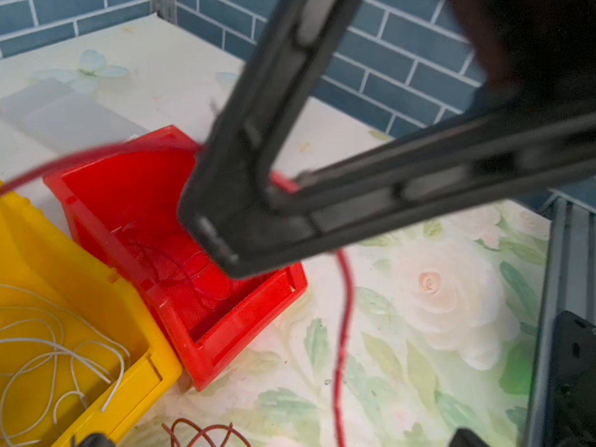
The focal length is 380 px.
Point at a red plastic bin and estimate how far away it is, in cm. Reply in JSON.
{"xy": [117, 195], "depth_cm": 32.5}
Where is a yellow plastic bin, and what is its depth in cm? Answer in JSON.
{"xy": [1, 244], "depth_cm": 28.2}
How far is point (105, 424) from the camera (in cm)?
8.7
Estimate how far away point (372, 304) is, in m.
0.351
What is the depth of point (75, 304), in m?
0.285
